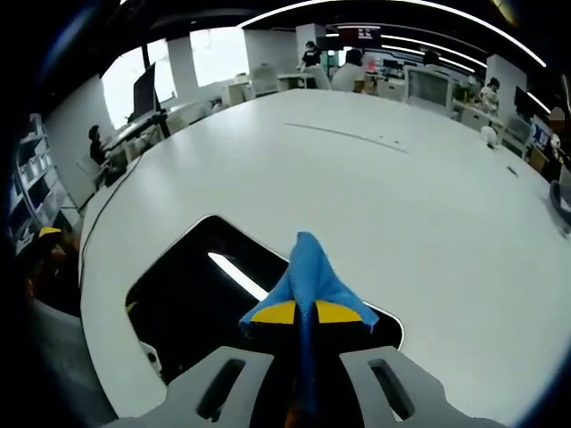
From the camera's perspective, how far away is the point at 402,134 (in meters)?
0.35

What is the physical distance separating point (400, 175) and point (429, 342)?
0.22 m

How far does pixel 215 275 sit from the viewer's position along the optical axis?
14.9 centimetres

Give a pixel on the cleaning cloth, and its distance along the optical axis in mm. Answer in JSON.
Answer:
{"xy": [307, 272], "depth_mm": 122}

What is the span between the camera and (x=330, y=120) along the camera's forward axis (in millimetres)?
418

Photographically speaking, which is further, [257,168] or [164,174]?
[164,174]

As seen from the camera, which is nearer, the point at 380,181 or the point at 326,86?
the point at 380,181

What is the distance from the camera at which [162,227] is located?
0.674ft

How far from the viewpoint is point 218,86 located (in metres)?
3.77

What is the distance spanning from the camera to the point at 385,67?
353.8 centimetres

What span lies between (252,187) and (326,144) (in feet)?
0.54

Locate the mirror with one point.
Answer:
[193,289]

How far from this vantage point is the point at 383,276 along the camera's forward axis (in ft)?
0.46

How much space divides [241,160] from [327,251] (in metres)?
0.22

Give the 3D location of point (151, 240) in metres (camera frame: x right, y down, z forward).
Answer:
(-0.187, 0.029, 0.191)

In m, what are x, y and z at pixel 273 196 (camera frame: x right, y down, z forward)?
(-0.027, -0.026, 0.224)

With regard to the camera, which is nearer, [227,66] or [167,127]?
[167,127]

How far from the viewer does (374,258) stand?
0.15 m

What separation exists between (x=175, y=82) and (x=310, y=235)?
17.323ft
